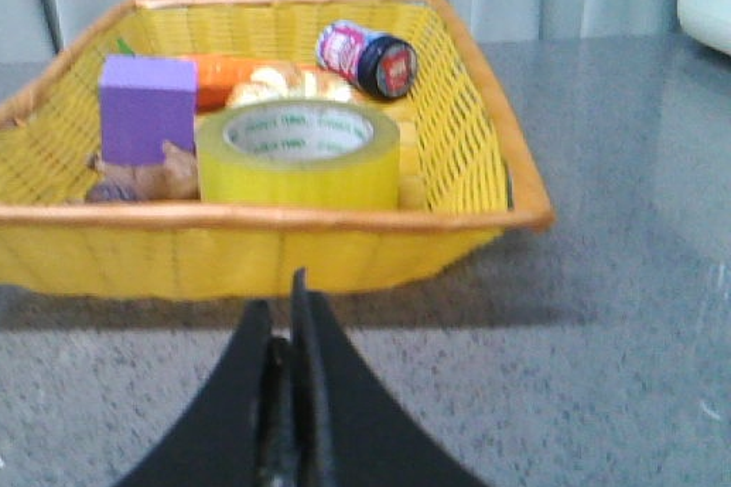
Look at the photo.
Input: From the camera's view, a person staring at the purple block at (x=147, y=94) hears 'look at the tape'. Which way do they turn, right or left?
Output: Right.
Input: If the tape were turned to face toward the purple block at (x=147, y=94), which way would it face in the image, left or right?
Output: Left.
